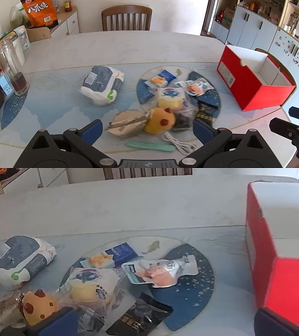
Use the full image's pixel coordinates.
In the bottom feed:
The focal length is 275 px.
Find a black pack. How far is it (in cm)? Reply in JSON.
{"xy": [138, 320], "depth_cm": 31.3}
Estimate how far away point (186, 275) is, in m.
0.393
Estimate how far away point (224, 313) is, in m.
0.349
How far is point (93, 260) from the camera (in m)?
0.447
